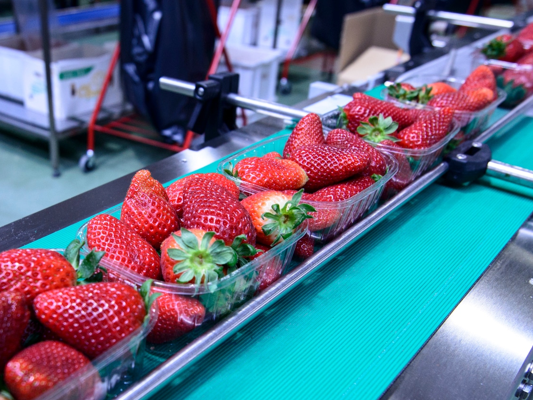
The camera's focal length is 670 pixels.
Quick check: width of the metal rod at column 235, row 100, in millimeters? Roughly 11 mm.
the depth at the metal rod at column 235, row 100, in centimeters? It's roughly 60.4 cm from the lens.
